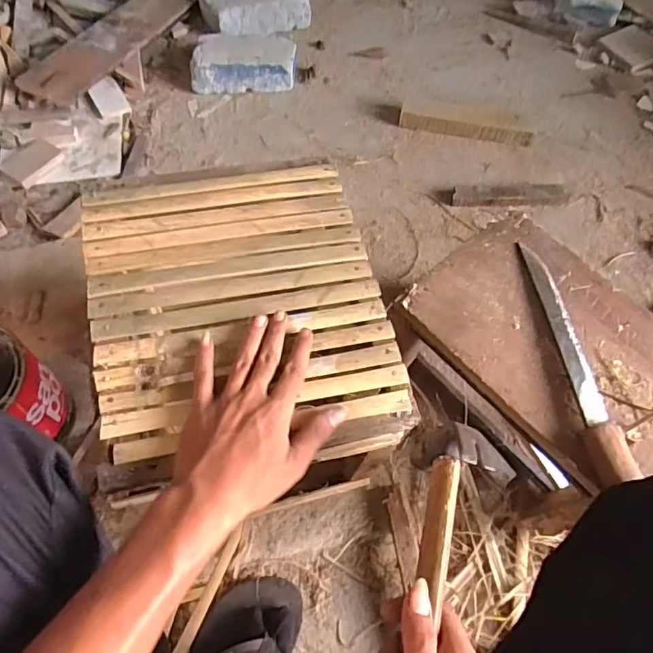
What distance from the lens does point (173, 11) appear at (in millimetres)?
1160

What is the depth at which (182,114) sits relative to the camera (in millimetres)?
1065

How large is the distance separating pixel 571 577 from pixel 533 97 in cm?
102.0

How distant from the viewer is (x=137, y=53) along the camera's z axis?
1.10m

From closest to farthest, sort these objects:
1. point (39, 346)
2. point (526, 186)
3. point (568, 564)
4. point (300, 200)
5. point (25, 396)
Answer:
point (568, 564), point (300, 200), point (25, 396), point (39, 346), point (526, 186)

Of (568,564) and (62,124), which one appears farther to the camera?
(62,124)

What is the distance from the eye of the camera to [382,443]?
1.581 feet

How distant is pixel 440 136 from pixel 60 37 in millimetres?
845

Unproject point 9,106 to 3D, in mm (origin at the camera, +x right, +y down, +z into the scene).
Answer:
(-609, -423, 1009)

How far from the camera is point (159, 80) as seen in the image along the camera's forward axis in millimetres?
1115

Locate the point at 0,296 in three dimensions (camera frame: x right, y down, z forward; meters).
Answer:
(-0.516, -0.048, 0.830)

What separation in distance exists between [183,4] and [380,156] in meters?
0.59

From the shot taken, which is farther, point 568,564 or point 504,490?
point 504,490

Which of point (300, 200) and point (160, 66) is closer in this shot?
point (300, 200)

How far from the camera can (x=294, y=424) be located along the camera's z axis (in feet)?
1.38

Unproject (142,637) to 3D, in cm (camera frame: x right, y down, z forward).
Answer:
(-10.9, 18.4, 31.0)

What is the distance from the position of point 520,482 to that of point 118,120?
3.186ft

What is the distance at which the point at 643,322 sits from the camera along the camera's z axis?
613 millimetres

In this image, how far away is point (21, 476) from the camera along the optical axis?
0.36 meters

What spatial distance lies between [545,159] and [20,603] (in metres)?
1.07

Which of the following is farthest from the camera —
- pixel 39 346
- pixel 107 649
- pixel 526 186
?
pixel 526 186

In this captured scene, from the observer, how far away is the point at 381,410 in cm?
44.6

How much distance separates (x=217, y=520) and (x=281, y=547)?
0.37 m
